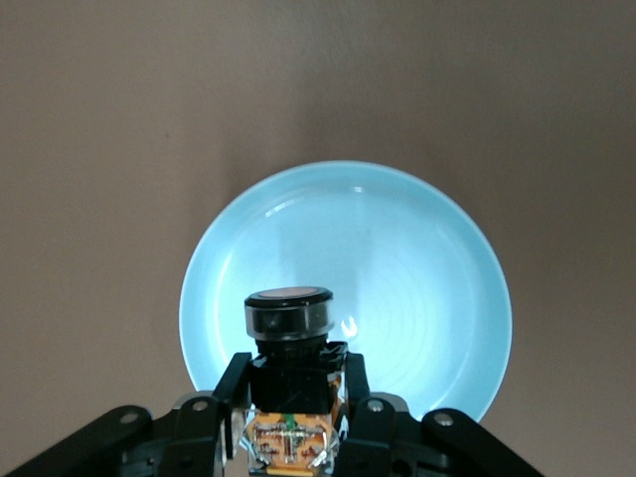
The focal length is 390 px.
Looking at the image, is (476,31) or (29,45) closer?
(476,31)

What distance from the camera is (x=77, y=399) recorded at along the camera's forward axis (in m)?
0.254

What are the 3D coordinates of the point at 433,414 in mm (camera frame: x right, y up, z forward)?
(33, -50, 111)

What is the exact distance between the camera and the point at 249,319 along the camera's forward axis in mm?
143

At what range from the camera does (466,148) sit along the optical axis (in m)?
0.219

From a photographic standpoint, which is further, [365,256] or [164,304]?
[164,304]

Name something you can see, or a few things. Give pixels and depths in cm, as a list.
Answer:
- orange switch (288,343): 13.7 cm

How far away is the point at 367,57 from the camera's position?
0.714 feet

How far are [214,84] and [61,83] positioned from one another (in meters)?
0.096

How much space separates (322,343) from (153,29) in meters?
0.208

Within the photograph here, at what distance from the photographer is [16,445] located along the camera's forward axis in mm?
262

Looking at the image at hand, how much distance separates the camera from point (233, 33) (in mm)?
222

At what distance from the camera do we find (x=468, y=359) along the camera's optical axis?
0.222 m

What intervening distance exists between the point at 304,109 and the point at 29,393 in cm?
26.0

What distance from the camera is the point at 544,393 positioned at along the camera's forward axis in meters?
0.230

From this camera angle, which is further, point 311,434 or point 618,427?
point 618,427

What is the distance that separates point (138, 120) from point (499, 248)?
22.8 centimetres

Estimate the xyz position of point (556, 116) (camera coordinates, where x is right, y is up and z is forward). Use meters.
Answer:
(0.131, 0.070, 0.213)
